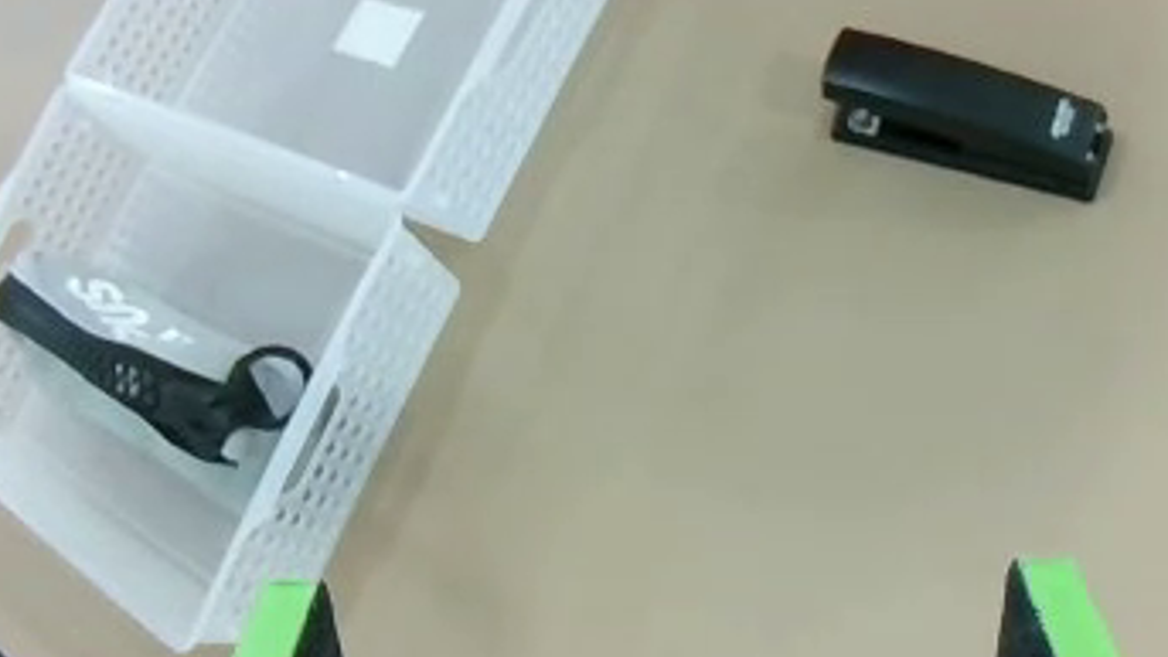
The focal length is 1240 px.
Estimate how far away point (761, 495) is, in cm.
48.9
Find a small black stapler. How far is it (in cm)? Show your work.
Location: (917, 103)
Endpoints: (825, 80), (1109, 149)
Apparent span = sqrt((1109 - 825)^2 + (149 - 80)^2) = 292 px
Physical span: about 11.6 cm
Distance from the camera = focal length * physical span / apparent span = 1240 * 11.6 / 292 = 49.3 cm
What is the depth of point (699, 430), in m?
0.510
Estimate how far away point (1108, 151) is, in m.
0.467
